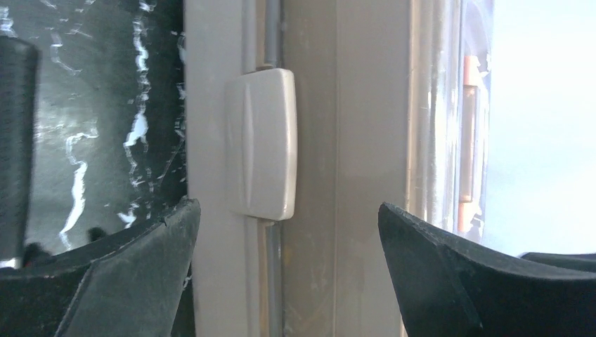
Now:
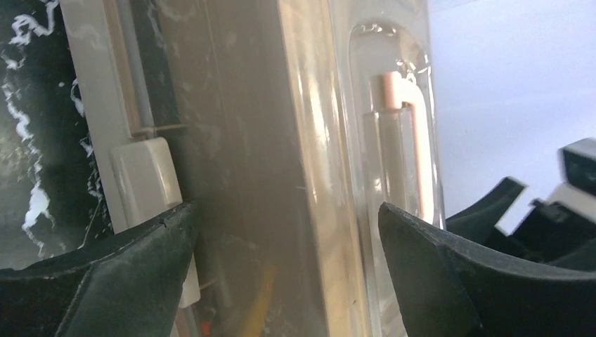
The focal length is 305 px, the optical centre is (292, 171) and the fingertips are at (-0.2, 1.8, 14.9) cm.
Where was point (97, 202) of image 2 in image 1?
[179, 141]
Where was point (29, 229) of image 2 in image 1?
[129, 148]
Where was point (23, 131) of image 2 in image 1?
[141, 64]
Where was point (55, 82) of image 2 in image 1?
[169, 30]
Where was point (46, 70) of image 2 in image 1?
[166, 19]
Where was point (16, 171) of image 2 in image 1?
[126, 94]
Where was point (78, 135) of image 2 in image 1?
[176, 79]
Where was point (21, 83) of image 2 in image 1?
[149, 24]
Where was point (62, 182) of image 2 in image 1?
[159, 115]
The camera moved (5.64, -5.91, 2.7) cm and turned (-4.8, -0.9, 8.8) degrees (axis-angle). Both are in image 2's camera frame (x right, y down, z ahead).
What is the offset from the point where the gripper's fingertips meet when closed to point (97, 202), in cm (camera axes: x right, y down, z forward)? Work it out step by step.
In image 1: (179, 141)
Lens distortion: small
Without the rotation = (179, 141) rotated by (4.8, 0.9, -8.8) degrees = (178, 133)
Parallax in x = 178 - 97 = 81 px
Pixels from centre = 178 - 292 = -114 px
Depth = (focal length * move right - pixels from centre * move ahead) / parallax = (305 * 5.64 - (-114) * 2.7) / 81 = (1720.2 - (-307.8)) / 81 = 2028 / 81 = 25.0 cm
Right of the camera ~ -16.2 cm
Down from the camera ~ 2.6 cm
From the fingertips = (right, down, depth) - fingertips = (-16.2, 2.6, 25.0) - (-0.2, 1.8, 14.9) = (-16.0, 0.8, 10.1) cm
Is that point where the fingertips would close? no
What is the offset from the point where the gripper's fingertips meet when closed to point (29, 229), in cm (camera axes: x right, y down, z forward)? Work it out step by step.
In image 1: (129, 148)
Lens distortion: small
Without the rotation = (129, 148) rotated by (4.8, 0.9, -8.8) degrees = (131, 147)
Parallax in x = 131 - 29 = 102 px
Pixels from centre = 131 - 292 = -161 px
Depth = (focal length * move right - pixels from centre * move ahead) / parallax = (305 * 5.64 - (-161) * 2.7) / 102 = (1720.2 - (-434.7)) / 102 = 2154.9 / 102 = 21.1 cm
Right of the camera ~ -18.5 cm
Down from the camera ~ 4.1 cm
From the fingertips = (right, down, depth) - fingertips = (-18.5, 4.1, 21.1) - (-0.2, 1.8, 14.9) = (-18.3, 2.3, 6.2) cm
Is that point where the fingertips would close? no
